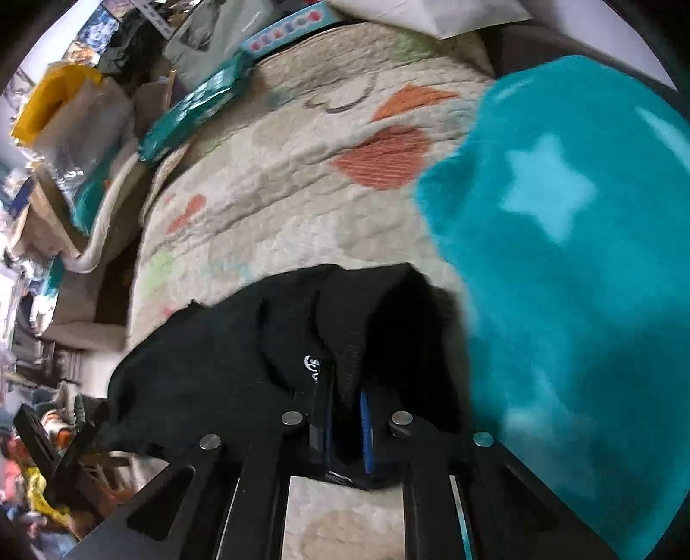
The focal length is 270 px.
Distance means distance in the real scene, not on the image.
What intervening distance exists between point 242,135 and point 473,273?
0.443 meters

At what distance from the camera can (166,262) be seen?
350 millimetres

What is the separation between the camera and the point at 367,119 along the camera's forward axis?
0.868ft

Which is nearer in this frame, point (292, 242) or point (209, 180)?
point (292, 242)

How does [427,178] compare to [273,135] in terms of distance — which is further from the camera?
[273,135]

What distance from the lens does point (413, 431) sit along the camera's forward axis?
2.77 inches

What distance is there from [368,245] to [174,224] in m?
0.346

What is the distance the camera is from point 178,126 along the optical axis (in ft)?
1.262

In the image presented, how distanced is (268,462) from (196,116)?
1.883 ft

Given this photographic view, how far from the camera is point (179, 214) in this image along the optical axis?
0.377m

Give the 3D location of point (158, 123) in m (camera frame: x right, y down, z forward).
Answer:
(-0.455, -0.431, 0.434)

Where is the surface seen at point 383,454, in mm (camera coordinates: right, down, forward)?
(12, 44, 64)

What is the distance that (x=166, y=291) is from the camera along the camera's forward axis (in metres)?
0.327

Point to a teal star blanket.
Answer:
(560,237)

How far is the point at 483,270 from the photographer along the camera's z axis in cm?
13.1

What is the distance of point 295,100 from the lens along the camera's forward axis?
1.170 ft

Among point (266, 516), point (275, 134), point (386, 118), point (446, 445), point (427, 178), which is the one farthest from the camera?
point (275, 134)

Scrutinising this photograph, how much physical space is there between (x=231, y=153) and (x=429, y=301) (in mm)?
404
